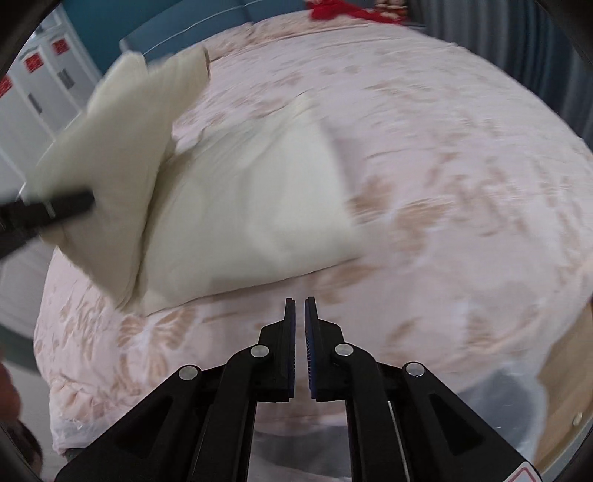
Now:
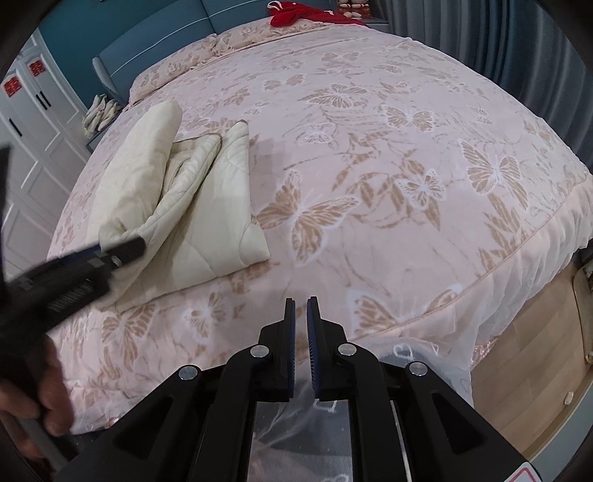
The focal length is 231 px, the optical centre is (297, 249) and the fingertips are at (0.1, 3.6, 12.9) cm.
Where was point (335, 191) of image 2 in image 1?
[430, 189]
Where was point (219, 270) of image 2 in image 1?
[292, 267]
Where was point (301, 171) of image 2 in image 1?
[387, 163]
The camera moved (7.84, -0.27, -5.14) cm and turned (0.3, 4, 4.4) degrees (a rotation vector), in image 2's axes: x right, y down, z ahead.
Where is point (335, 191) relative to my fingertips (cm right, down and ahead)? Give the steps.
Same point in image 1: (430, 189)
Lens distortion: too large to triangulate
Estimated depth ≈ 28.0 cm
Right of the camera ≈ 4.7 cm
Down from the camera ≈ -7.3 cm
From the fingertips = (right, down, depth) - fingertips = (4.7, -7.3, 28.0) - (0.1, 3.6, 12.9) = (4.6, -10.9, 15.1) cm
Would the fingertips close on that exact spot? no
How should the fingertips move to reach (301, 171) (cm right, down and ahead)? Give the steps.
Same point in image 1: (387, 163)
Lens distortion: too large to triangulate
Estimated depth ≈ 31.0 cm
Right of the camera ≈ 0.6 cm
Down from the camera ≈ -10.9 cm
From the fingertips = (right, down, depth) - fingertips = (0.6, -10.9, 31.0) - (0.1, 3.6, 12.9) = (0.5, -14.5, 18.1) cm
Would the fingertips close on that exact spot? no
